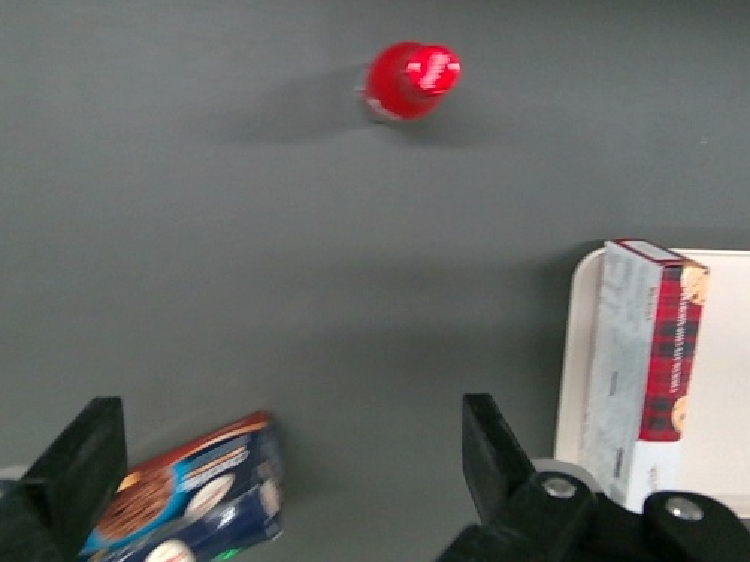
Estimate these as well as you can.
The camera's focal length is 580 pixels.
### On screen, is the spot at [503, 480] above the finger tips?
No.

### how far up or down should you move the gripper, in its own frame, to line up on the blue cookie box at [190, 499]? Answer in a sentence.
For the arm to point straight at the blue cookie box at [190, 499], its up/down shift in the tool frame is 211 millimeters down.

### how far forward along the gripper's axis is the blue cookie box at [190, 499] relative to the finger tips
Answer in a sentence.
For the fingertips to be even with the blue cookie box at [190, 499], the arm must advance 245 millimeters.

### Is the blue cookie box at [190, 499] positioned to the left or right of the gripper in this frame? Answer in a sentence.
Aligning the TCP with the blue cookie box at [190, 499] requires a shift to the left.

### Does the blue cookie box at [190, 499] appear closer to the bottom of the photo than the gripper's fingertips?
Yes.

